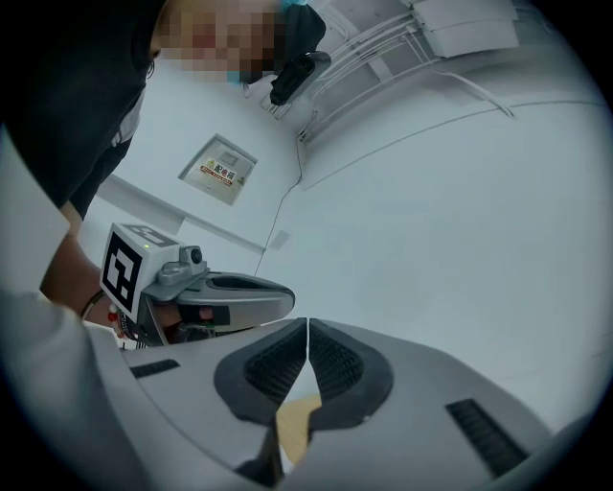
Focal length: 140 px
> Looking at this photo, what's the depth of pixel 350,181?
It's 35.9 inches away.
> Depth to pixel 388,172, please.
About 27.8 inches from the camera.
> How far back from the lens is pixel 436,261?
Somewhere near 16.0 inches.
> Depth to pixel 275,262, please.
Pixel 275,262 sits about 46.9 inches away.
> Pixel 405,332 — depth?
Somewhere near 15.4 inches.
